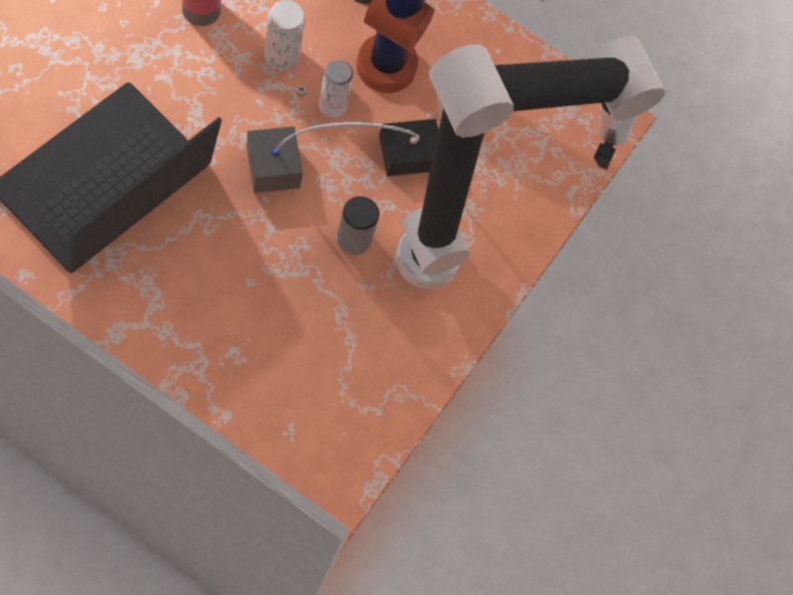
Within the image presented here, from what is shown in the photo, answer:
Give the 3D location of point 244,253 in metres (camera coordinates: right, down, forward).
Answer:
(-0.278, -0.081, 2.734)

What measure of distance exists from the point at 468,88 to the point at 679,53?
1860 mm

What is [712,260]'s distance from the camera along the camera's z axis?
142.74 inches

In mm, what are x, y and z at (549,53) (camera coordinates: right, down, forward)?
(305, -487, 2980)

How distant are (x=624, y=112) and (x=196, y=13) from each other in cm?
91.8

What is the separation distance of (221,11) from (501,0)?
3.630ft

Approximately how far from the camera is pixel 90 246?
2.615m

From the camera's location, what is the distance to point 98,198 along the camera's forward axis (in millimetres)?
2720

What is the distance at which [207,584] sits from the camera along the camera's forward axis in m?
3.118

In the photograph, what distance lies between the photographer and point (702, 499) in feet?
11.152

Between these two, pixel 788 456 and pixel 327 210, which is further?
pixel 788 456

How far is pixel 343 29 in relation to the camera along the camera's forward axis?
2935mm

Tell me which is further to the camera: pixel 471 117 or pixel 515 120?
pixel 515 120

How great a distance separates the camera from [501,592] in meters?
3.258

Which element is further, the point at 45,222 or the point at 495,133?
the point at 495,133

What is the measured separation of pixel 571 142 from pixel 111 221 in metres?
0.911

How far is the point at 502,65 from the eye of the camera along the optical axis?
217.8 cm
